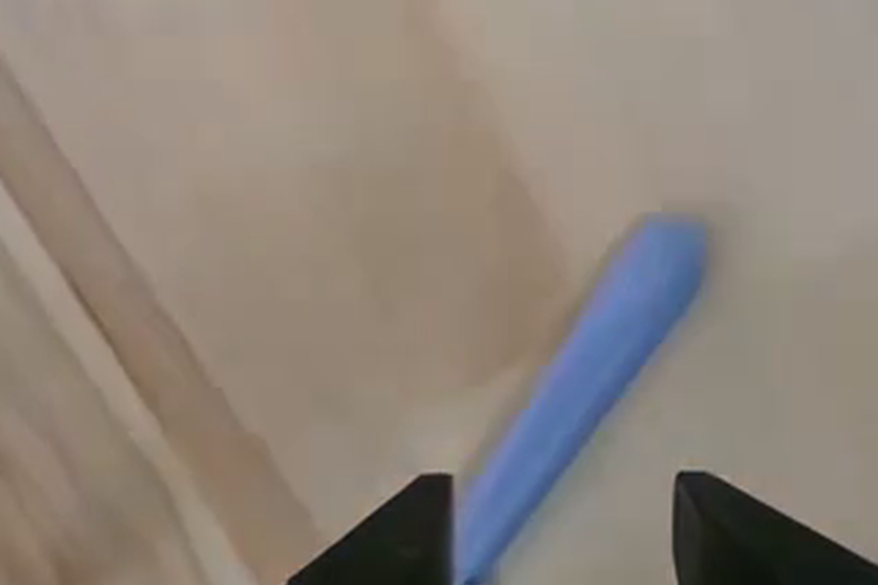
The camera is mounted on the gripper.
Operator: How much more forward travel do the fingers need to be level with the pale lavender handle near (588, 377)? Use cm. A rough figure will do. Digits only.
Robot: 9
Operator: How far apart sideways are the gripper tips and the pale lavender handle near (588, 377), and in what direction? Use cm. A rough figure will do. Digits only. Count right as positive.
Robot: 1
